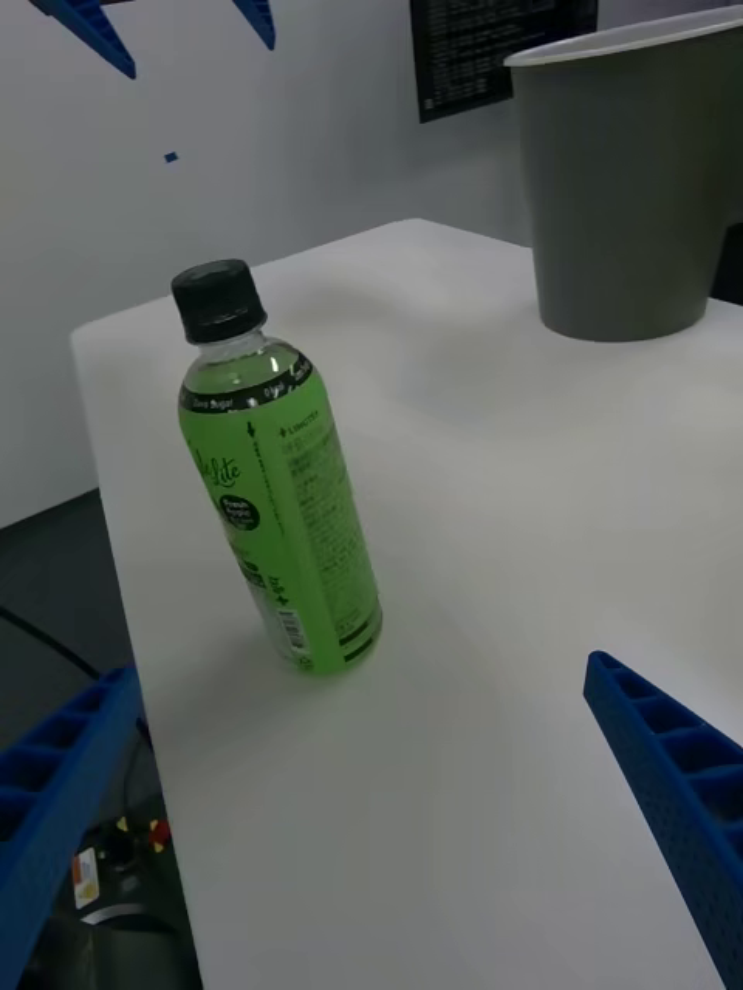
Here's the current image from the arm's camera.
Would a sleeve tailored to the bottle located at 262,430 be too loose on the black cap located at 215,300?
yes
Pulling the black cap located at 215,300 to centre it in the picture: is the trailing edge its right or left side?
left
If each were laid down on its own shelf, which would need the longer shelf, the bottle located at 262,430 or the black cap located at 215,300?
the bottle
After mirroring the image left-to-right, is the black cap located at 215,300 on the right or left side?
right
Suppose a pointer is wrongly resting on the large gray paper cup located at 630,170 instead of the bottle located at 262,430. To fix it, should it slide left or right in the picture?
left
